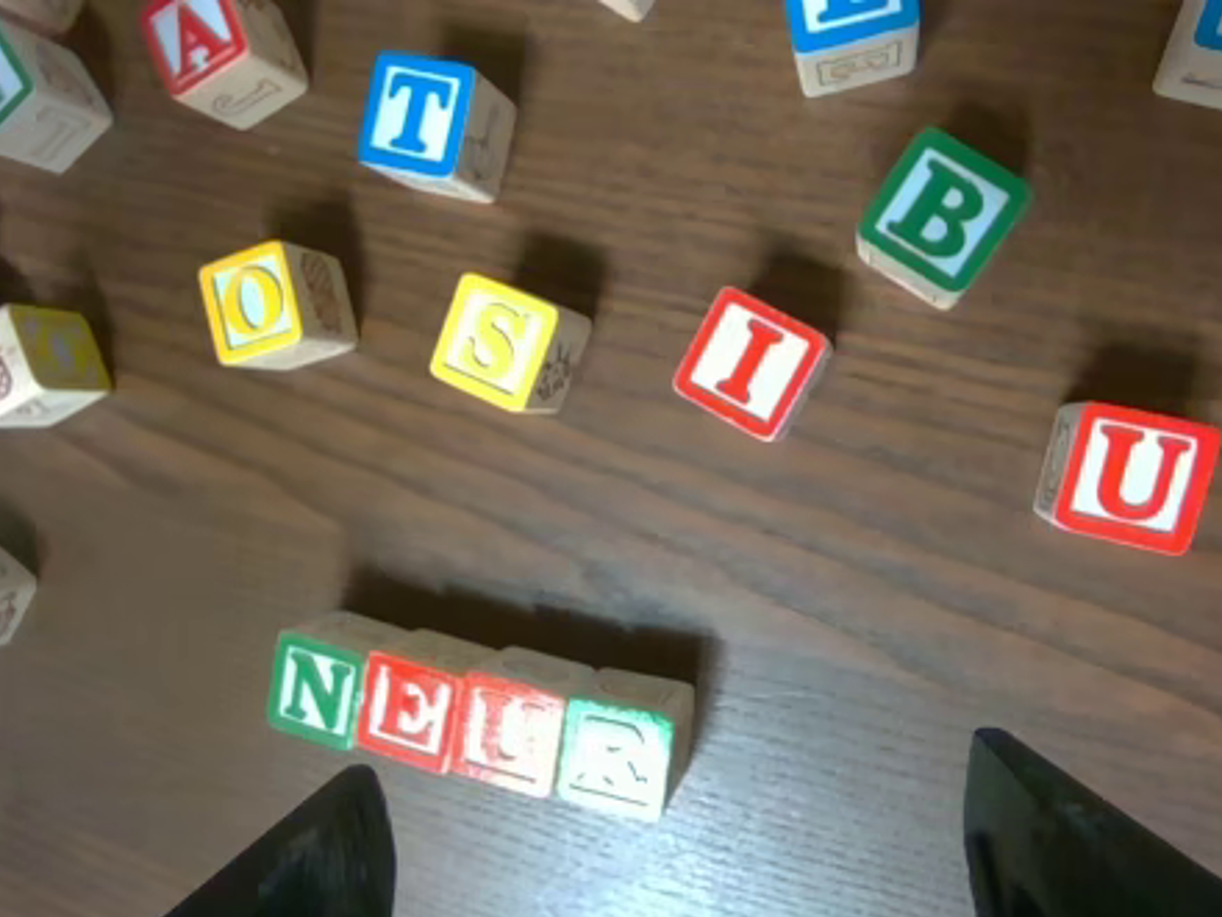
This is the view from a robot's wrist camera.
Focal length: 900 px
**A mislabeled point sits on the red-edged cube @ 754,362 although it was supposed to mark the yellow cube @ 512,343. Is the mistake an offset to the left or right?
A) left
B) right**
B

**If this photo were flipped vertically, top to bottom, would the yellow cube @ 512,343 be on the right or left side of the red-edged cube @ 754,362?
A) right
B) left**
B

